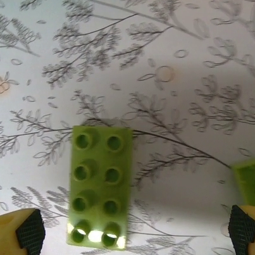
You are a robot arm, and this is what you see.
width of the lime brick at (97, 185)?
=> about 0.030 m
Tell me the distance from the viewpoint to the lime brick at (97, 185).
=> about 0.125 m
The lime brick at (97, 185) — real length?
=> about 0.062 m
